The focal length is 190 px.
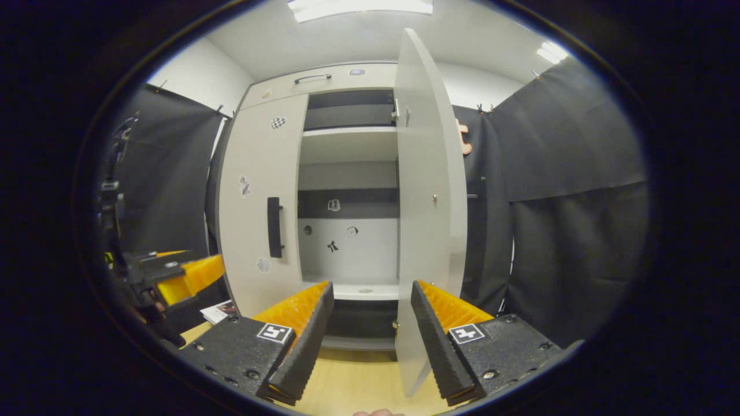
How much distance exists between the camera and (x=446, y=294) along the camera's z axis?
0.11 metres

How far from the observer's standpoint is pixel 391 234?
0.67 meters

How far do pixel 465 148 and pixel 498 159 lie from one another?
0.793 ft

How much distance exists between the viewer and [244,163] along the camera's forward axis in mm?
390

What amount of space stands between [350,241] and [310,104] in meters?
0.56

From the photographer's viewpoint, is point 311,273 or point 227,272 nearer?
point 227,272

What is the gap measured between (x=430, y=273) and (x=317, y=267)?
0.61m

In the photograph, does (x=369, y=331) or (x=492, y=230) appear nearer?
(x=369, y=331)

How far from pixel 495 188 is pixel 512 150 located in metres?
0.30

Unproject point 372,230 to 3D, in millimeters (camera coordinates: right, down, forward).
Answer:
(3, 76, 678)

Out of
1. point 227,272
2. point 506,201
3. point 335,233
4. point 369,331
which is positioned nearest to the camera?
point 227,272

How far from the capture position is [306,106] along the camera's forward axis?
405 millimetres

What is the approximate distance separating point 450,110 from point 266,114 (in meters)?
0.50

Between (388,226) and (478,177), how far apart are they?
669 millimetres

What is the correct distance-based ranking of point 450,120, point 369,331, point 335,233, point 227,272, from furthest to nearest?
point 335,233 → point 369,331 → point 227,272 → point 450,120

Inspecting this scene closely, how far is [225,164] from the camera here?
385mm

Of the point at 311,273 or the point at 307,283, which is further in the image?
the point at 311,273

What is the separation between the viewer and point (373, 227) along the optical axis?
677 millimetres

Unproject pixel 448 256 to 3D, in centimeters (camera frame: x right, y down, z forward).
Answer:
(6.2, 4.1, 13.7)

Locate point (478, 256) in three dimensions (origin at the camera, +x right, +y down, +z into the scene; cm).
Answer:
(61.8, 28.4, 90.9)

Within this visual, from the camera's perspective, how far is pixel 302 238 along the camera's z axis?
70.1cm

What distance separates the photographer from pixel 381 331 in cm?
52.0

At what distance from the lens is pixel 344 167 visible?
0.67 meters
